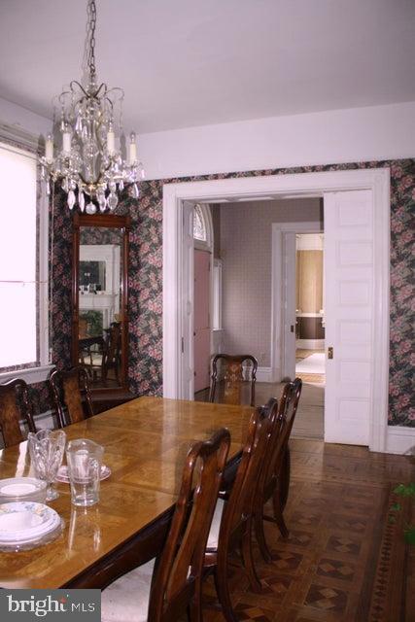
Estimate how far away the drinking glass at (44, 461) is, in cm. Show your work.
Endpoints: (47, 429), (47, 501)
Real size: about 26.3 cm
Apparent size = 501 - 429 = 72 px
Focal length: about 520 px
Depth = focal length * real size / apparent size = 520 * 26.3 / 72 = 189.9 cm
